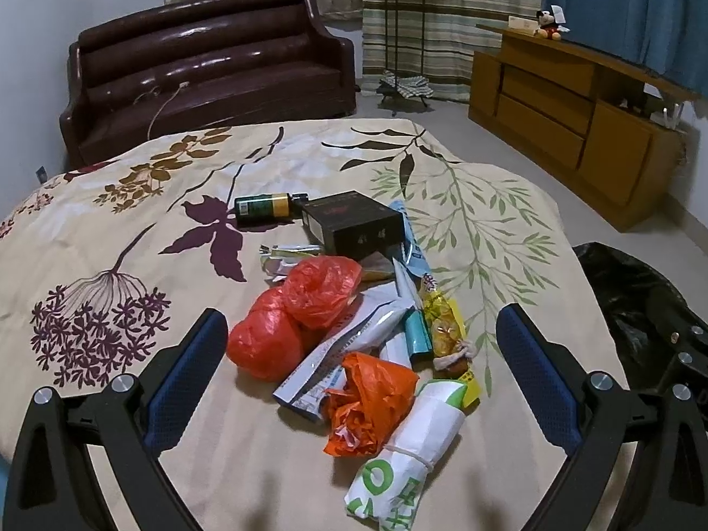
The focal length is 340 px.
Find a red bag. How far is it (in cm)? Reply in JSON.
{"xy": [321, 284], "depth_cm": 19.3}
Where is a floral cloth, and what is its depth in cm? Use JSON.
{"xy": [106, 265], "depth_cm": 25.5}
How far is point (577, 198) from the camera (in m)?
1.396
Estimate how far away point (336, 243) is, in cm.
22.6
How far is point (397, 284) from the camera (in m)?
0.231
